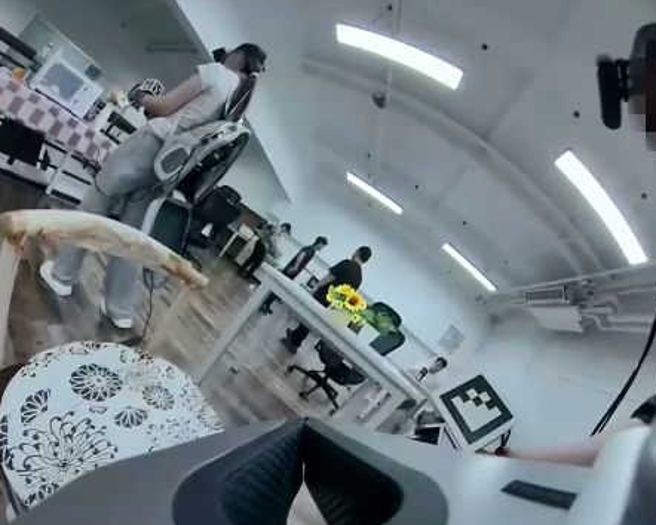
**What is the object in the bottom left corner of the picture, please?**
It is a chair with a black and white floral seat.

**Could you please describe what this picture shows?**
It is a tilted view of a bright indoor workspace with a patterned chair in front, several people, tables, office chairs, yellow flowers and long ceiling lights.

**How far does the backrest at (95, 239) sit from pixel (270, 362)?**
2.04 m

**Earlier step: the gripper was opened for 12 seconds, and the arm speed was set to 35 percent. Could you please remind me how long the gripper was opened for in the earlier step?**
The gripper was opened for 12 seconds.

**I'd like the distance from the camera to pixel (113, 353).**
0.32 m

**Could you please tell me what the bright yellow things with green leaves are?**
Sunflowers, real or artificial

